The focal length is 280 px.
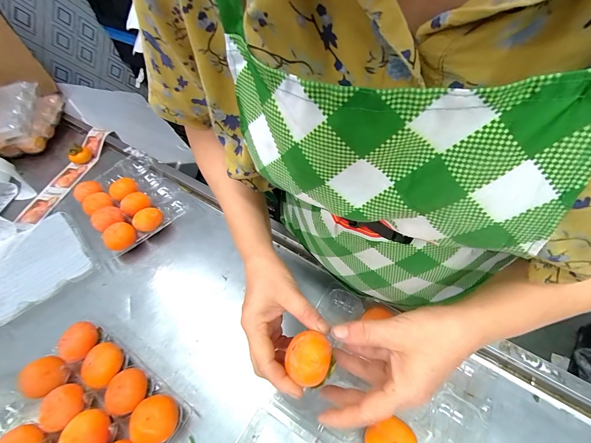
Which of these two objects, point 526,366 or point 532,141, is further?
point 526,366

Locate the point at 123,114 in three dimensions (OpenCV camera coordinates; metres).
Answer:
(-0.608, -0.378, 0.996)

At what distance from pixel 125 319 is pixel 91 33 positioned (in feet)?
3.487

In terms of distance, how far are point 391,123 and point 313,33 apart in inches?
2.95

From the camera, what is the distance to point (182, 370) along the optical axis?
37.9cm

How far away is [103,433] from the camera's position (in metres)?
0.310

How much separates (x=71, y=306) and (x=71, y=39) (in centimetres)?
96.7

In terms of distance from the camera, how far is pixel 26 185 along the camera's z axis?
2.069ft

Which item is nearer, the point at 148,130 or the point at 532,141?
the point at 532,141

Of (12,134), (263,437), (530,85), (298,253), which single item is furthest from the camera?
(12,134)

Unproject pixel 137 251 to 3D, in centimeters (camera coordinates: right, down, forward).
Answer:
(-28.2, 5.4, 50.0)

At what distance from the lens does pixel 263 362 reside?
0.258m

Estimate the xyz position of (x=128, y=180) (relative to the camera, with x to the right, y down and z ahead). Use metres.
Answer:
(-0.326, -0.081, 0.548)

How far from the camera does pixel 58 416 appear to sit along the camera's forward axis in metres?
0.319

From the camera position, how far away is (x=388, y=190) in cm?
17.8

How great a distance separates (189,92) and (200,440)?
1.278ft

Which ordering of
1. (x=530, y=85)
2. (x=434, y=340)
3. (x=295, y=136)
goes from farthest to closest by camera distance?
1. (x=434, y=340)
2. (x=295, y=136)
3. (x=530, y=85)

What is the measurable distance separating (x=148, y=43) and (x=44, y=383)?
1.363 ft

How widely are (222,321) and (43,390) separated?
0.225 m

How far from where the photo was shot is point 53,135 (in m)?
0.726

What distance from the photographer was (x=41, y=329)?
1.379ft

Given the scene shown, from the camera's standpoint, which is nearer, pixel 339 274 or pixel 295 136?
pixel 295 136

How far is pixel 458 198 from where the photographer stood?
0.522ft
